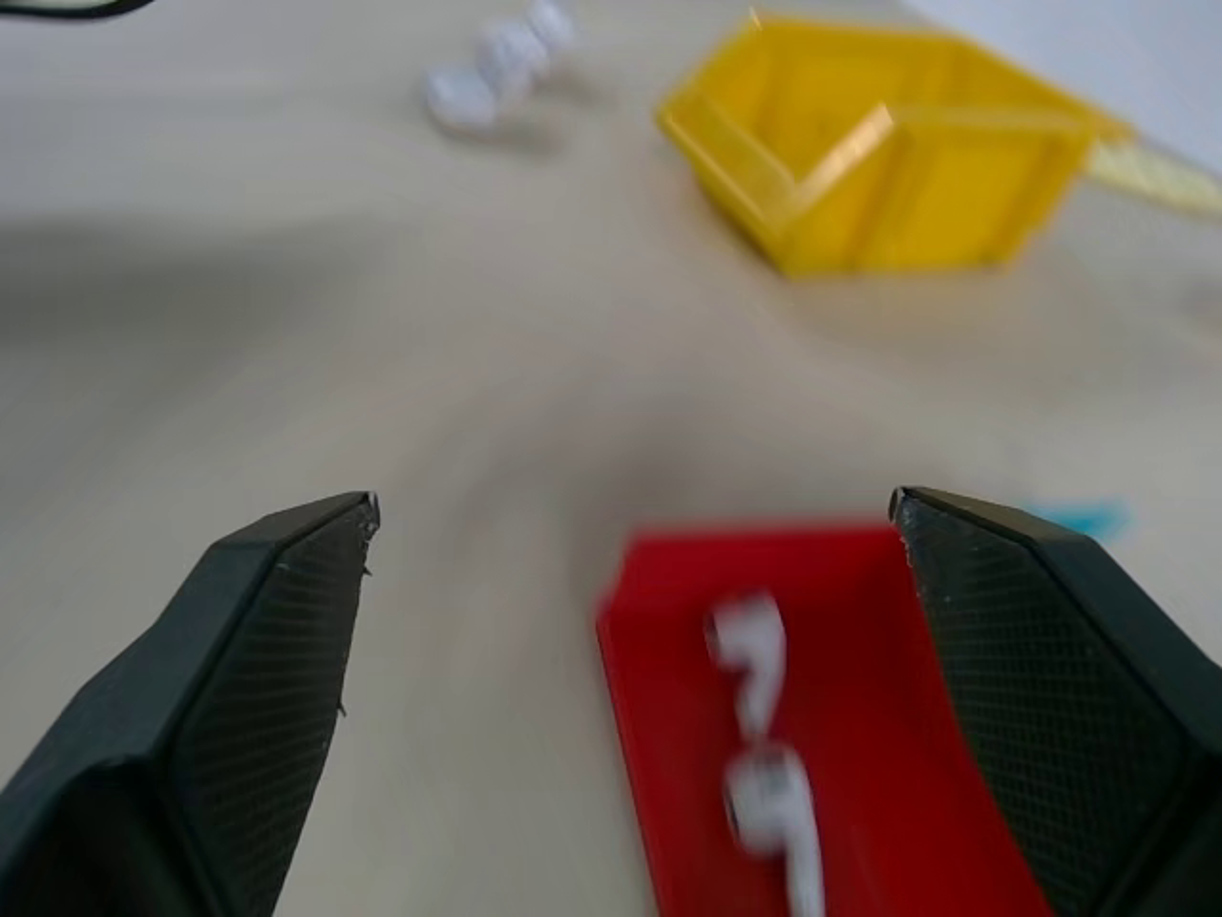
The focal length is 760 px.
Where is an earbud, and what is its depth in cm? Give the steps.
Pixel: (770, 810)
Edges: (739, 840), (816, 826)
Span in pixels = √((816 − 739)² + (840 − 826)²) = 78 px
Physical span ≈ 1.8 cm
Distance = focal length × physical span ÷ span in pixels = 760 × 1.8 ÷ 78 = 17.5 cm
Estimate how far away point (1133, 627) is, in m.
0.064
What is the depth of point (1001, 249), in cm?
39.1
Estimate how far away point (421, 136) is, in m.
0.393
